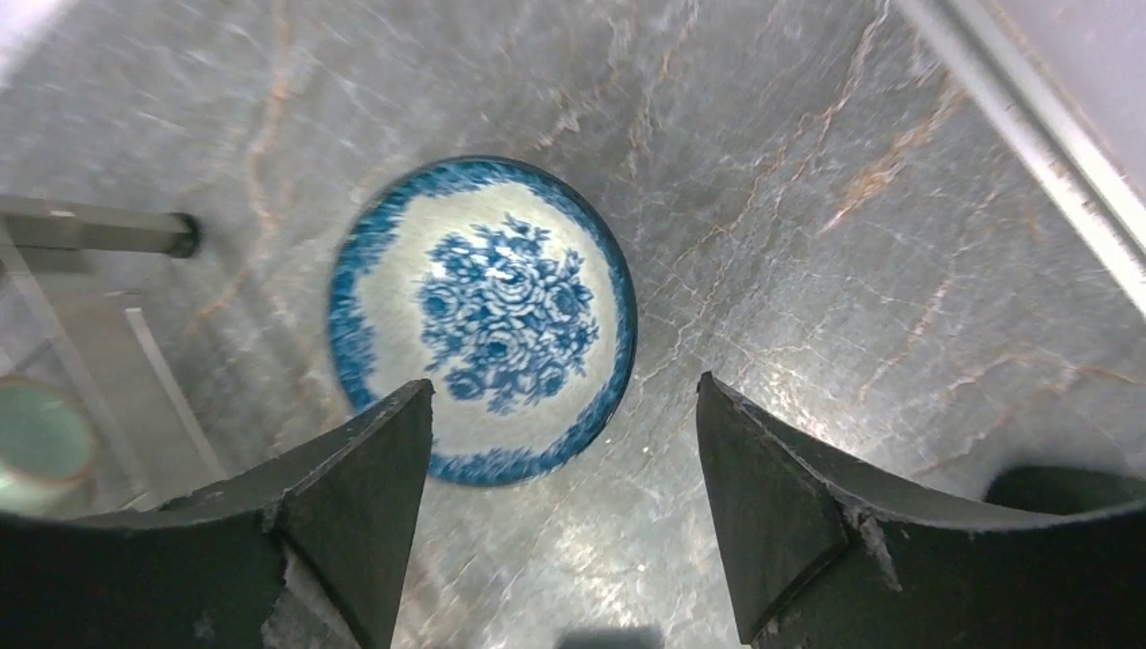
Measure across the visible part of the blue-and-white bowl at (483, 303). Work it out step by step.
Actual span ≈ 11.8 cm
Edge pixels: (364, 212), (606, 421)
Apparent span = √((606 − 364)² + (421 − 212)²) = 320 px
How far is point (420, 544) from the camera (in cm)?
28.4
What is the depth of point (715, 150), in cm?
24.0
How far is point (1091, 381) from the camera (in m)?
0.215
